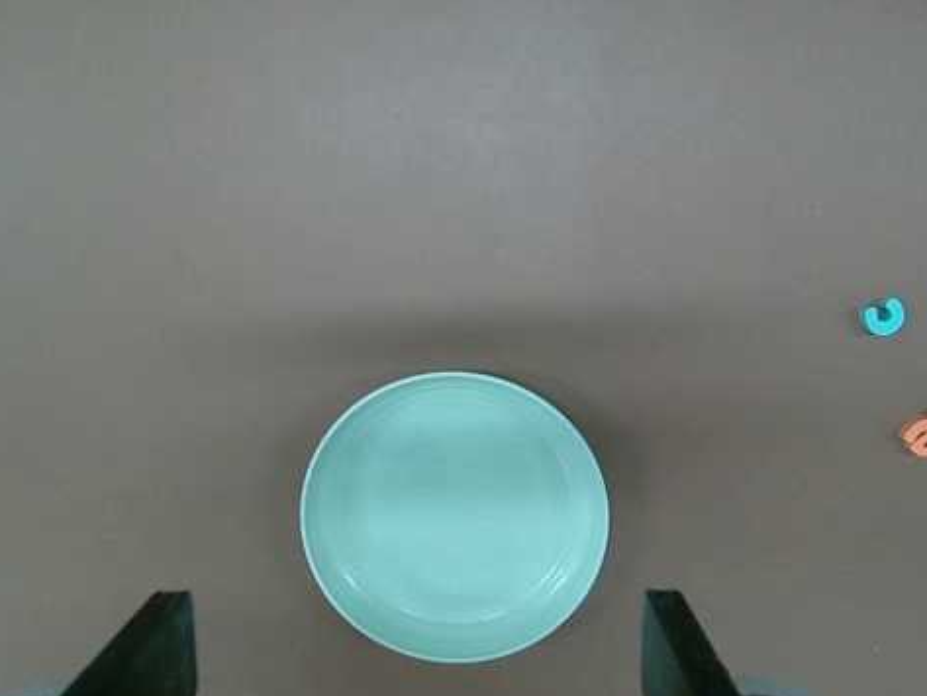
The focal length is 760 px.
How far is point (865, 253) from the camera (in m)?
0.477
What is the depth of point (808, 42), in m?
0.459
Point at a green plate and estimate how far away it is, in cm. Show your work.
Position in the image: (455, 518)
Edges: (300, 517), (608, 517)
Apparent span = 608 - 300 = 308 px
True span ~ 19.7 cm
Distance from the camera = focal length * true span / apparent span = 760 * 19.7 / 308 = 48.6 cm
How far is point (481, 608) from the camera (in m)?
0.511
